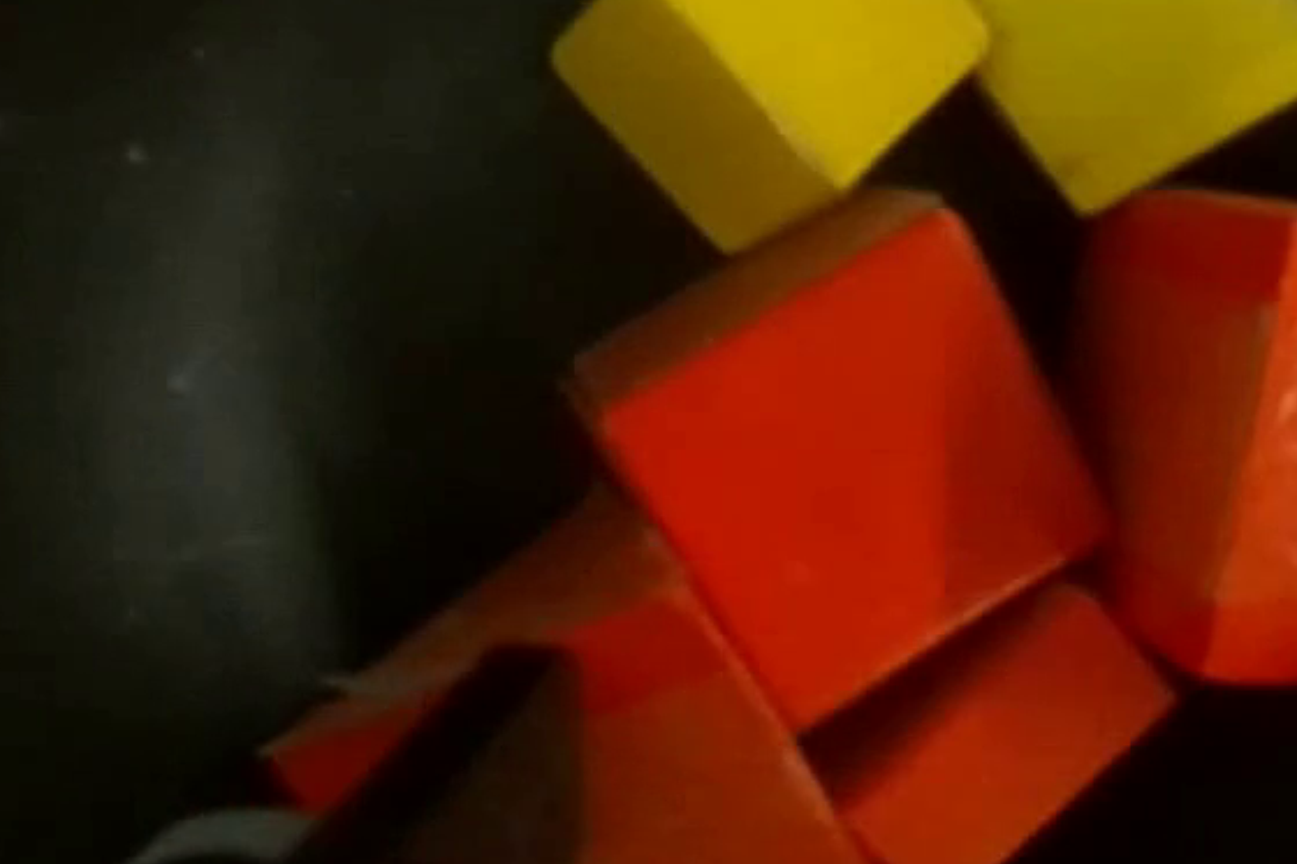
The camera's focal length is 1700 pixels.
Which side of the chunkier red block at pixel <990, 733> needs a block so the bright yellow block at pixel <772, 38> can't slide sideways into it, left or right, from the camera's view?
left

Starting at the chunkier red block at pixel <990, 733> in the picture, which direction, right or left, leads horizontally to the bright yellow block at pixel <772, 38>?
left

